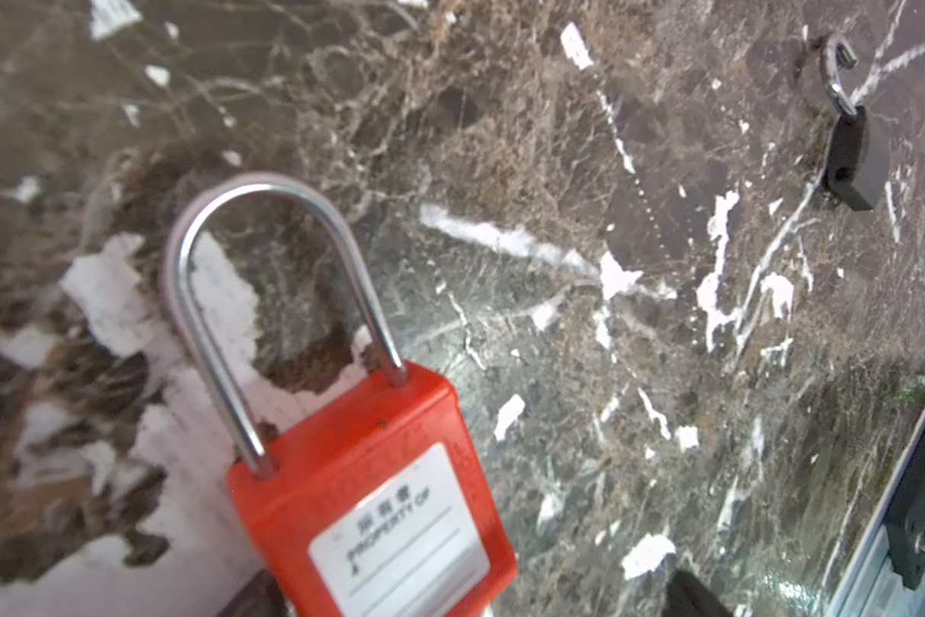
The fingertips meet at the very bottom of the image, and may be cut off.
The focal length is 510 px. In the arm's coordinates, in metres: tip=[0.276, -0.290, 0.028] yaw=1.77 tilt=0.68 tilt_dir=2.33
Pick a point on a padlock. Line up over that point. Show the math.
Padlock: pixel (363, 503)
Spot straight below the gripper: (454, 593)
Error right in the image: about -0.018 m
Error up in the image: about 0.022 m
Image right, in the arm's axes = (cos(yaw), sin(yaw)) = (cos(1.77), sin(1.77)) = (-0.198, 0.980)
Image up, in the arm's axes = (-sin(yaw), cos(yaw)) = (-0.980, -0.198)
Move = error right * image right + error up * image up = -0.018 * (-0.198, 0.980) + 0.022 * (-0.980, -0.198) = (-0.018, -0.022) m
New position = tip + move = (0.276, -0.290) + (-0.018, -0.022) = (0.258, -0.312) m
Length of the move = sqrt((-0.018)^2 + (-0.022)^2) = 0.028 m
Lined up to begin with (within 0.02 m)? 0.028 >= 0.02, so no
